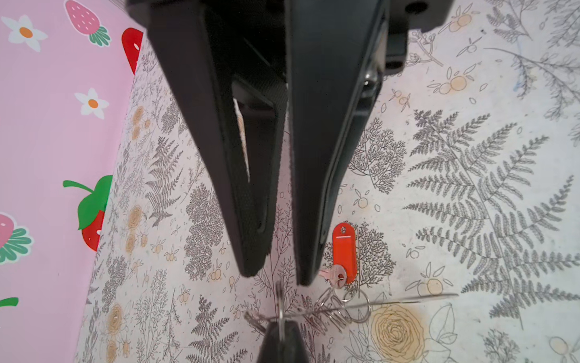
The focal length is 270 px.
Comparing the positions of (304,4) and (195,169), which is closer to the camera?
(304,4)

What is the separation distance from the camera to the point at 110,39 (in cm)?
63.2

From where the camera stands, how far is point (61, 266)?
0.484 m

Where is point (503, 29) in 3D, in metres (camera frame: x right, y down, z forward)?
(0.174, -0.116, 0.223)

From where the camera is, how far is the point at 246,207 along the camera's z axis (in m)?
0.091

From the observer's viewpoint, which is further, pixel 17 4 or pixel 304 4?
pixel 17 4

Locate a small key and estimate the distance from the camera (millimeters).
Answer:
(338, 275), 241 millimeters

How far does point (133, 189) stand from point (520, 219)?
53.3cm

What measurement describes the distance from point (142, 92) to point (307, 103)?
0.621 meters

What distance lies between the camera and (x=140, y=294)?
0.393 m

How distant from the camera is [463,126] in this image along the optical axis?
0.724 feet

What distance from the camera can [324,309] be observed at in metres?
0.242

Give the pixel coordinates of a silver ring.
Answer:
(280, 303)

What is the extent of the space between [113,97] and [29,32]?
166 millimetres

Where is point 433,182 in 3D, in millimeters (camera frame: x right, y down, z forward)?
(116, 1, 222)

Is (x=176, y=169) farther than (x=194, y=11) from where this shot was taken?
Yes

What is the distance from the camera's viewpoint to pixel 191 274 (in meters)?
0.346

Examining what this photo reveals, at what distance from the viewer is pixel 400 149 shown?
24.3cm

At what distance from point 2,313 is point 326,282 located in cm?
52.3
